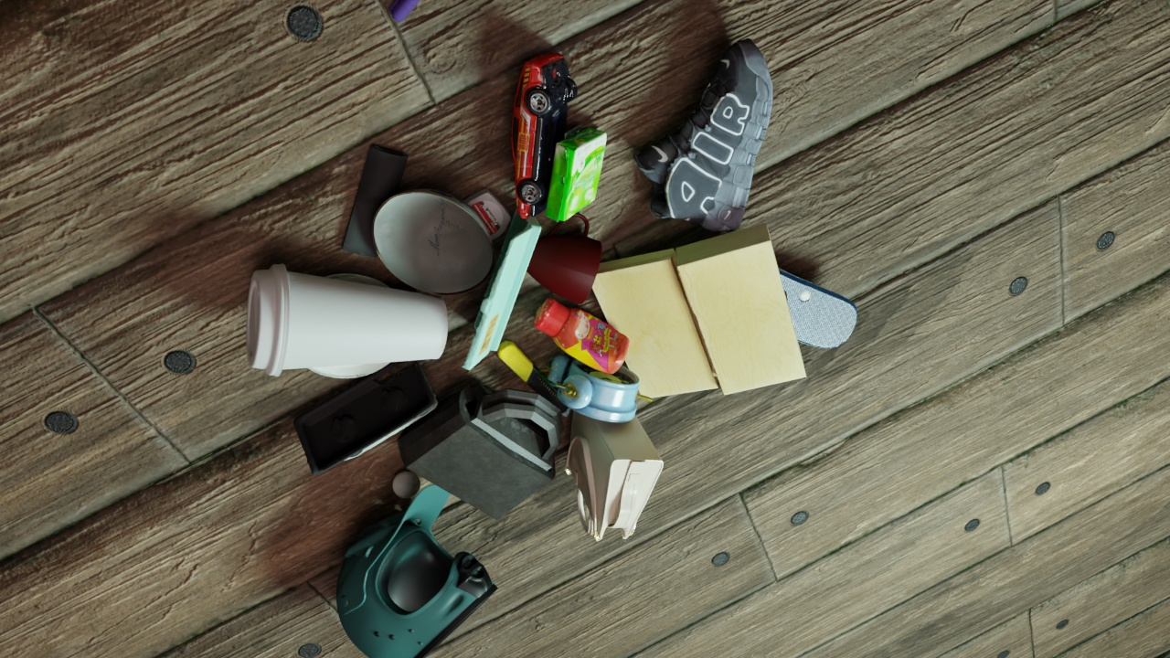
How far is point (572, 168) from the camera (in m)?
1.01
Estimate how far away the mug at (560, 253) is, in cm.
109.5
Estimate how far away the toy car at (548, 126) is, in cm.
99.7
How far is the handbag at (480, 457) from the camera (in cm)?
119.7
